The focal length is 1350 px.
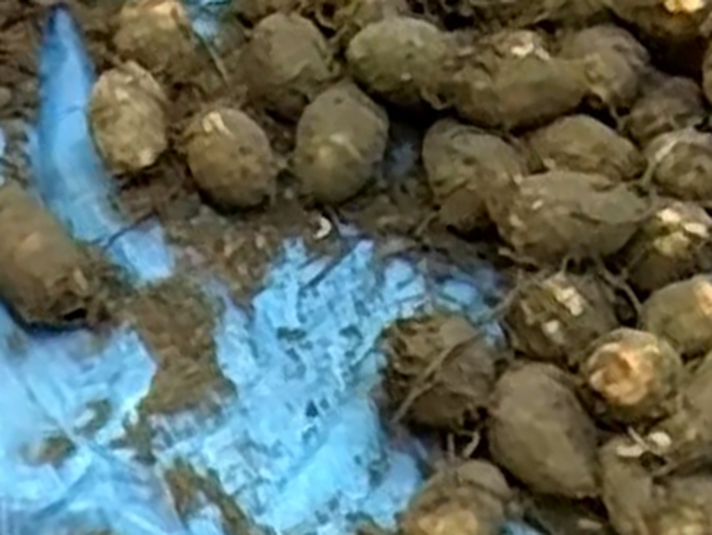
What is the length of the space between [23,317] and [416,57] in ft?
0.615

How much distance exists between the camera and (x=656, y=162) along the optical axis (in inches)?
21.30

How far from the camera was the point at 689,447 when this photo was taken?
47.2 cm

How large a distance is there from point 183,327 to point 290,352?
0.143ft

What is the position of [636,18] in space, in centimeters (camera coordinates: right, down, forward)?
(11.7, -10.4, 56.4)

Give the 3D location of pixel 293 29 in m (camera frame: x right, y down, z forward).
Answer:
(-0.026, -0.101, 0.573)

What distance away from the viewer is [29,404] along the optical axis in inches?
20.64

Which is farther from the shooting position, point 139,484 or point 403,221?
point 403,221

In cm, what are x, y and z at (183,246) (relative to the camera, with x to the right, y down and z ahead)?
(-7.1, -0.9, 56.0)

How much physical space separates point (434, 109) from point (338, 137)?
1.63 inches

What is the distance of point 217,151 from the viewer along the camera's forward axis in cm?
55.2

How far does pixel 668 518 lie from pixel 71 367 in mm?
233

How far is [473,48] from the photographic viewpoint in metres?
0.562

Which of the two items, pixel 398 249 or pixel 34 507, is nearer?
pixel 34 507

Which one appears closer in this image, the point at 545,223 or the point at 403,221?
the point at 545,223

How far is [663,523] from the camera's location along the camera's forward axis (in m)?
0.475

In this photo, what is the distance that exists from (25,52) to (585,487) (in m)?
0.312

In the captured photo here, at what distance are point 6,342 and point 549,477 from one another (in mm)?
219

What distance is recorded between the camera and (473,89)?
547 millimetres

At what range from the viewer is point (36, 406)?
1.721 feet

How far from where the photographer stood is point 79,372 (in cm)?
53.3
